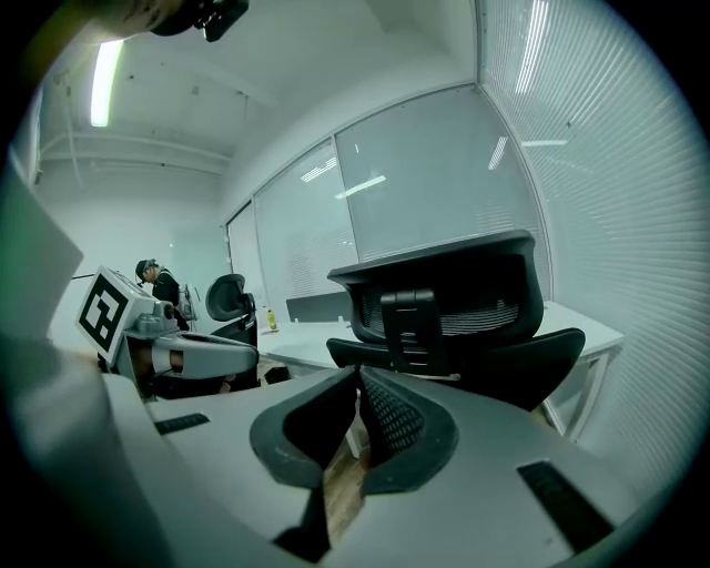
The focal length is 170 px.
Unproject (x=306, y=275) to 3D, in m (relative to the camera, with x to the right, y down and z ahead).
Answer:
(-0.459, -0.064, 1.498)

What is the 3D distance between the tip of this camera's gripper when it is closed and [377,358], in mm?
212

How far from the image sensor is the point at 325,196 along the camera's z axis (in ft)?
4.36

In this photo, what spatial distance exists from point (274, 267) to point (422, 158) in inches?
66.60

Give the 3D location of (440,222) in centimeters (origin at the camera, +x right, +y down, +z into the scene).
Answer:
(53.2, -38.1, 96.1)

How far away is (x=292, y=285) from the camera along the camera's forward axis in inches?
63.06

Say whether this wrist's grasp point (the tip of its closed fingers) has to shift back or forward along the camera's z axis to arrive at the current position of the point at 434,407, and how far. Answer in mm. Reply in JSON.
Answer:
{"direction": "back", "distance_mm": 48}

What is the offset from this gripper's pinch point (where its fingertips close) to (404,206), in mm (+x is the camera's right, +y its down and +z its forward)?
(329, -567, 948)

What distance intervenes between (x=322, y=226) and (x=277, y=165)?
107.3cm

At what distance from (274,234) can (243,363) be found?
71.87 inches

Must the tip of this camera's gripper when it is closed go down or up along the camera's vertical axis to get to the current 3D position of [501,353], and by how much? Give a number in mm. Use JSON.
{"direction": "down", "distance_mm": 42}

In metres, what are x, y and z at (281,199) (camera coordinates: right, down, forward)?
(-0.803, -0.889, 1.585)

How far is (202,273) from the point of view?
6.600 feet

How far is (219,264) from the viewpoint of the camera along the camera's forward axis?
2.21m

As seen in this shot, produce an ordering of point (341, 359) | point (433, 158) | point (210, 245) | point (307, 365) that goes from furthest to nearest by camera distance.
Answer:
1. point (210, 245)
2. point (433, 158)
3. point (307, 365)
4. point (341, 359)

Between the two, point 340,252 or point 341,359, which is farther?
point 340,252

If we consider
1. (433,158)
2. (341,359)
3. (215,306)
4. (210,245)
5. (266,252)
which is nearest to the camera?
(341,359)

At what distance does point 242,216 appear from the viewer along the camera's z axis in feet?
6.71

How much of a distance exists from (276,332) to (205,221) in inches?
95.99

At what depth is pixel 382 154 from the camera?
1.07 meters

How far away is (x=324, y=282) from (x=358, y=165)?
1.00 m

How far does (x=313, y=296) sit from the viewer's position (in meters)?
1.48

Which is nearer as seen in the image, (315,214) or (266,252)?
(315,214)

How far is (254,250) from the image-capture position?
1939 mm

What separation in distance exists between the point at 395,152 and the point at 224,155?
124.24 inches

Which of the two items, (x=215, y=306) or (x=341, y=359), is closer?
(x=341, y=359)

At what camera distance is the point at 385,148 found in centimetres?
105.2
